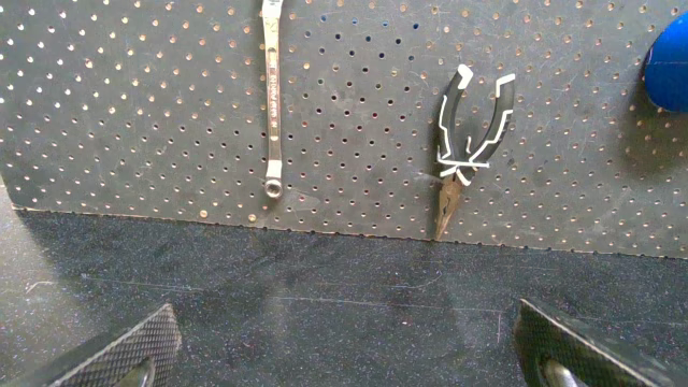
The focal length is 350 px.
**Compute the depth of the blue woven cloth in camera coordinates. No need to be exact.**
blue woven cloth not visible

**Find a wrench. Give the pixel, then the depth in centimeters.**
(x=271, y=98), 31 cm

